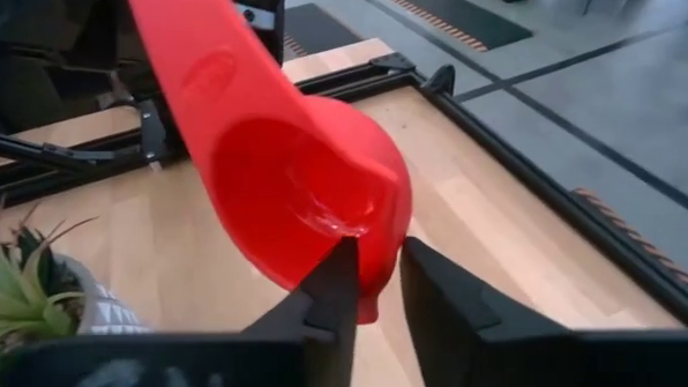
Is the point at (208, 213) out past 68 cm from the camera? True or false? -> False.
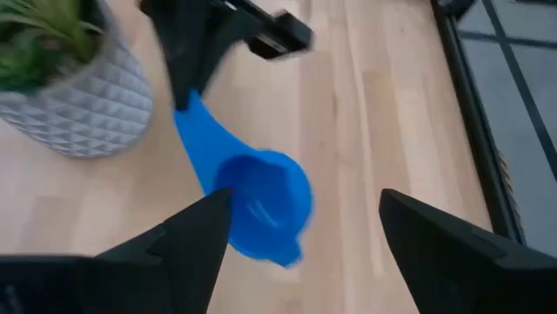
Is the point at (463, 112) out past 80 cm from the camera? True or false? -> False.
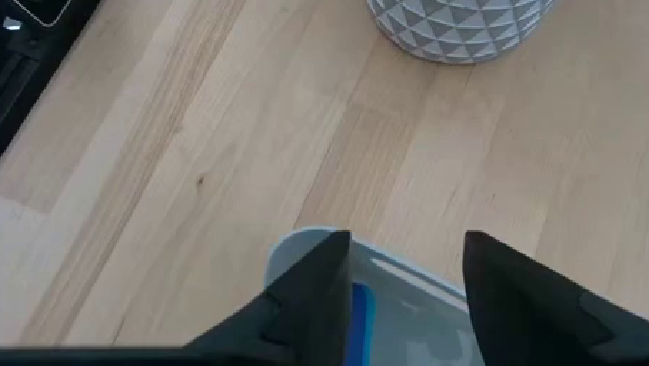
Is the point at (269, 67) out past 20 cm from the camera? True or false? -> True.
